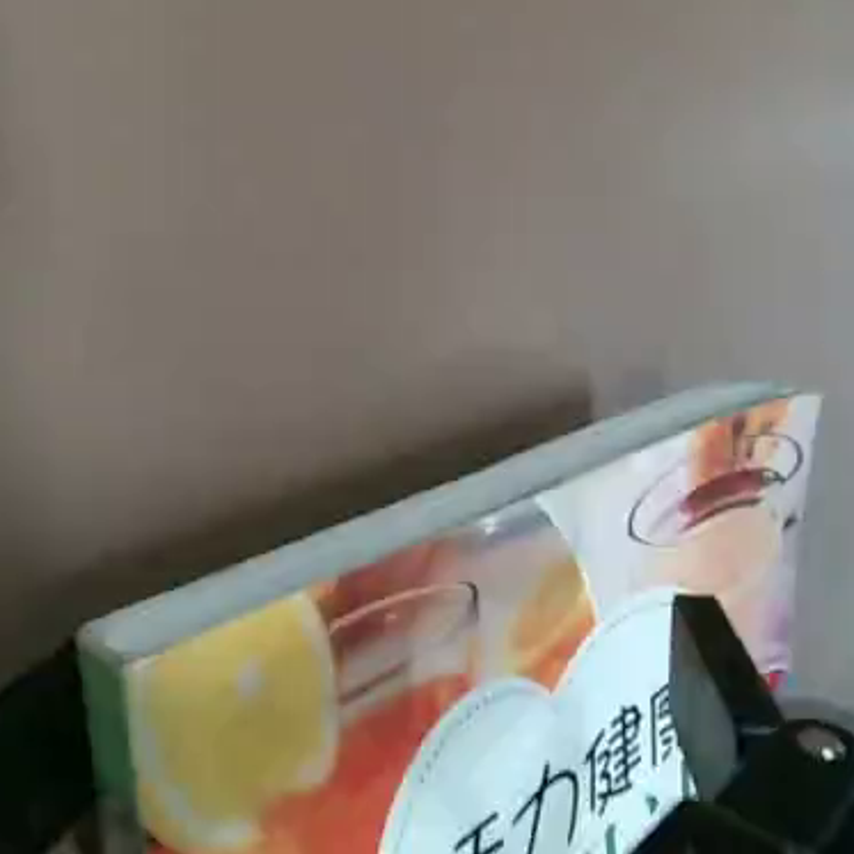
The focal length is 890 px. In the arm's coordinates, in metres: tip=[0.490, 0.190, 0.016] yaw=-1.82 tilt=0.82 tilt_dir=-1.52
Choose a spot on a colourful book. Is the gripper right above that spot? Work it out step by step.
Colourful book: pixel (429, 678)
Going straight down, the gripper lands at: (414, 607)
Gap right in the picture ~ -0.008 m
Gap up in the picture ~ -0.007 m
Picture right, in the arm's axes = (cos(yaw), sin(yaw)) = (cos(-1.82), sin(-1.82)) = (-0.247, -0.969)
Picture up, in the arm's axes = (-sin(yaw), cos(yaw)) = (0.969, -0.247)
Move = gap right * picture right + gap up * picture up = -0.008 * (-0.247, -0.969) + (-0.007) * (0.969, -0.247) = (-0.005, 0.009) m
New position = tip + move = (0.490, 0.190) + (-0.005, 0.009) = (0.485, 0.199) m
Length of the move = sqrt((-0.005)**2 + 0.009**2) = 0.010 m
Lined up (within 0.02 m)? 0.010 < 0.02, so yes
